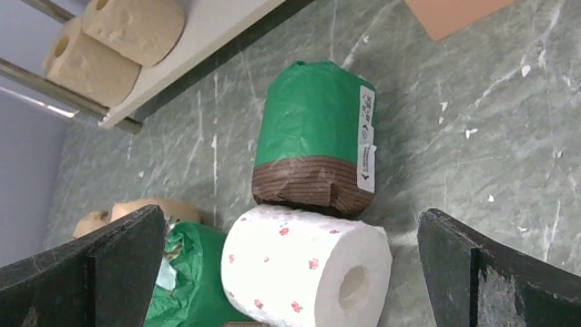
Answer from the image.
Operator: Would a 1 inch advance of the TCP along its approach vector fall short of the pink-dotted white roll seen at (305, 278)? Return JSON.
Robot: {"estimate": true}
